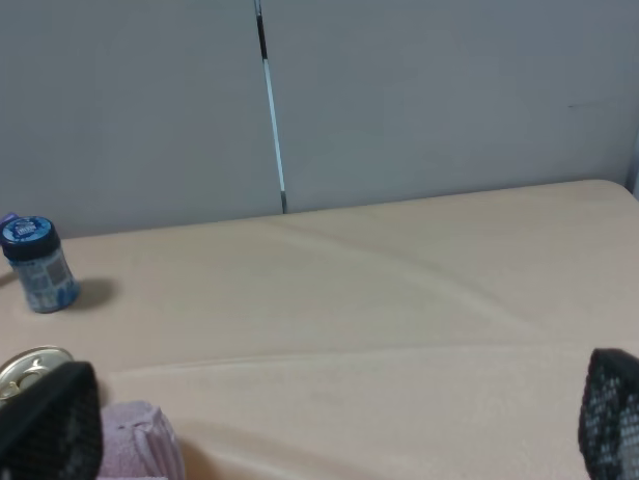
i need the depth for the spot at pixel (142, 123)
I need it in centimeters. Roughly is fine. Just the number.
66
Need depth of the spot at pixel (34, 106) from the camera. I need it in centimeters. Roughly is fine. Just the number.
64
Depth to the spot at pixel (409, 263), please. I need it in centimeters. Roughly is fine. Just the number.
63
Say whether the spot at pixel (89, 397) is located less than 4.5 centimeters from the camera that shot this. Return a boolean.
false
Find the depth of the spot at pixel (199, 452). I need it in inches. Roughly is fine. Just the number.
18
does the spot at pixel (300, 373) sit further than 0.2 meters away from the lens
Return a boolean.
true
